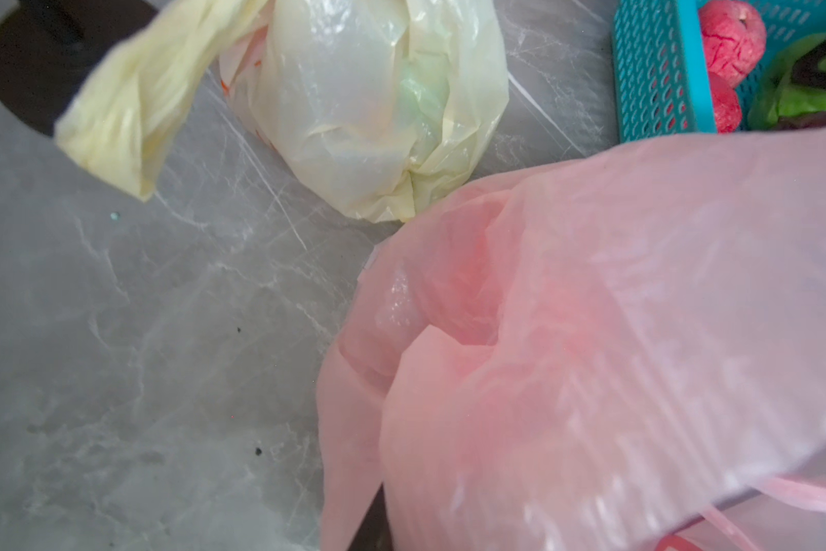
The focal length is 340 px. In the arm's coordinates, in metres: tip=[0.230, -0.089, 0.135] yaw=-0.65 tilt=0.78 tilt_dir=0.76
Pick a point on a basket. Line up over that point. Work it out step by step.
Basket: at (659, 59)
Where the gripper would land: (415, 448)
Error right in the image ≈ 0.157 m
Error up in the image ≈ 0.238 m
Image right, in the arm's axes = (cos(yaw), sin(yaw)) = (cos(-0.65), sin(-0.65)) = (0.796, -0.605)
Image up, in the arm's axes = (-sin(yaw), cos(yaw)) = (0.605, 0.796)
Move = error right × image right + error up × image up = 0.157 × (0.796, -0.605) + 0.238 × (0.605, 0.796) = (0.269, 0.094) m
New position = tip + move = (0.230, -0.089) + (0.269, 0.094) = (0.499, 0.005) m
Distance to move = √(0.269² + 0.094²) = 0.285 m
Lined up to begin with (within 0.02 m)? 0.285 ≥ 0.02, so no
